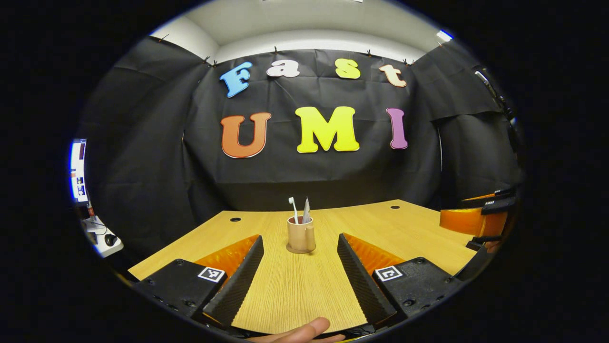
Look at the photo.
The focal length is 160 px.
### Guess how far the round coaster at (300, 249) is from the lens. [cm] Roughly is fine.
37

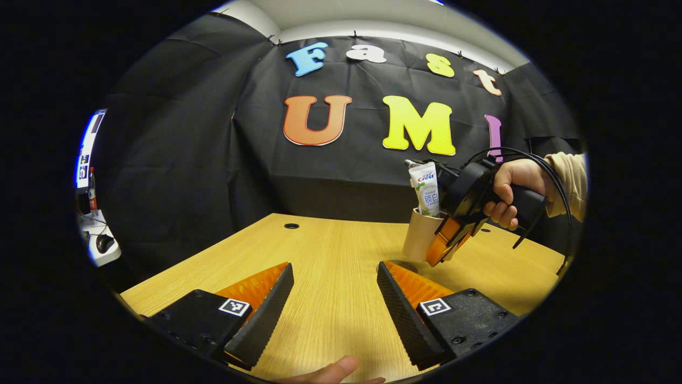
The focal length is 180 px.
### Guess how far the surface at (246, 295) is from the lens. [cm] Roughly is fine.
8

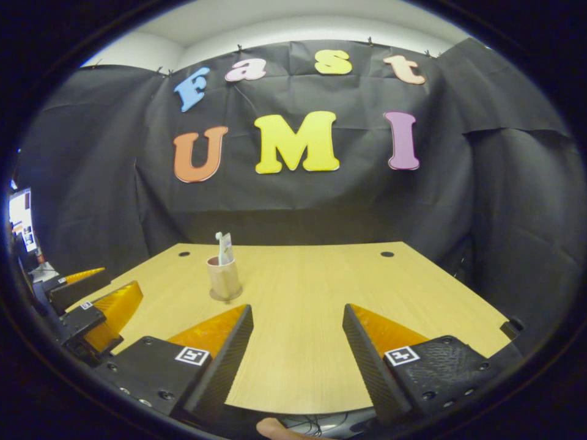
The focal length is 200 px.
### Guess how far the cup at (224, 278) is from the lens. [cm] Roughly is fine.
43

